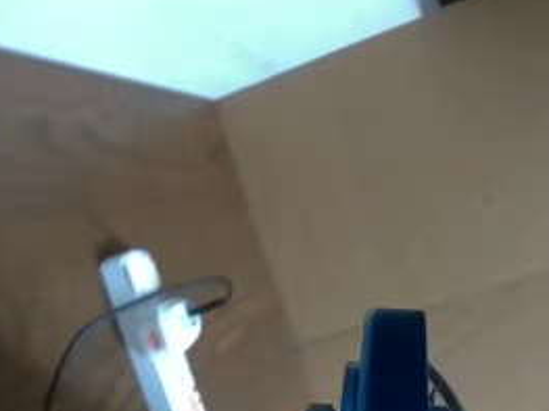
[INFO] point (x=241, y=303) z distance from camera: 37.3in
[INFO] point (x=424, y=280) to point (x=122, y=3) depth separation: 14.2in
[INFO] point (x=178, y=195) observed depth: 34.9in
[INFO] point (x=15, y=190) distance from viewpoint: 24.1in
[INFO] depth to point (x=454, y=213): 38.1in
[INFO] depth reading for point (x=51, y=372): 22.7in
